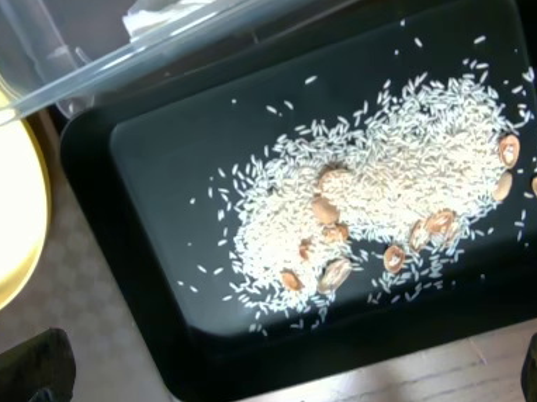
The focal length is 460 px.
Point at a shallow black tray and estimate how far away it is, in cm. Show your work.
Location: (148, 145)
Opposite edges: (306, 29), (398, 355)
Apparent size = √((398 − 306)² + (355 − 29)²) = 339 px
True size ≈ 20.0 cm
Depth = focal length × true size ÷ apparent size = 460 × 20.0 ÷ 339 = 27.1 cm
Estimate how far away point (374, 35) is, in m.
0.256
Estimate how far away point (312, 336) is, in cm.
30.2
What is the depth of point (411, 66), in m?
0.259
